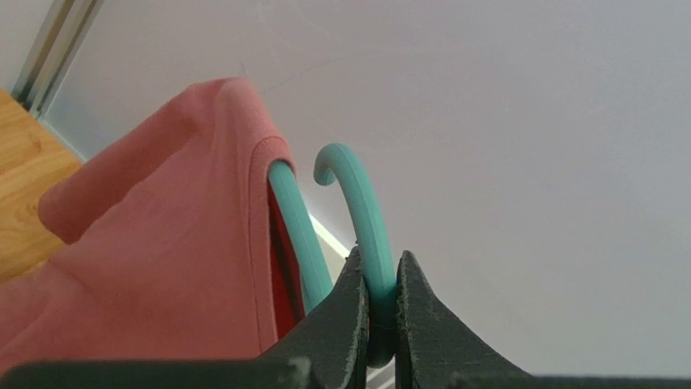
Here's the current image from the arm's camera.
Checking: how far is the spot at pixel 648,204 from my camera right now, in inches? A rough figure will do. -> ~19 inches.
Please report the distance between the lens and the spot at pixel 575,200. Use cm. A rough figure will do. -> ~52 centimetres.
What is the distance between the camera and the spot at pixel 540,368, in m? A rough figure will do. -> ~0.61 metres.
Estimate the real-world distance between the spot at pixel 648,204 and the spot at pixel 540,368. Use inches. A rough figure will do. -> ~9 inches.
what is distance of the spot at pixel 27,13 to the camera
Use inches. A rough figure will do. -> ~23 inches.
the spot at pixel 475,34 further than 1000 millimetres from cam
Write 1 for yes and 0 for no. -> 0
